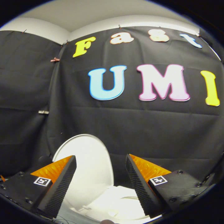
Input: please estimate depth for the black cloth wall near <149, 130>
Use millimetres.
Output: 654 mm
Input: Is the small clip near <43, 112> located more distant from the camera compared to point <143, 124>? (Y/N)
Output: Y
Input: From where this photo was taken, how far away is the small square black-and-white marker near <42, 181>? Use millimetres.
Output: 52 mm
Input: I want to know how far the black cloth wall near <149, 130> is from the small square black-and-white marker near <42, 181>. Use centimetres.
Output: 68.4 cm
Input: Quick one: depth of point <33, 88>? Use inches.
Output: 32.5 in
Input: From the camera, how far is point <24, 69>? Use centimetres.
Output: 67.9 cm
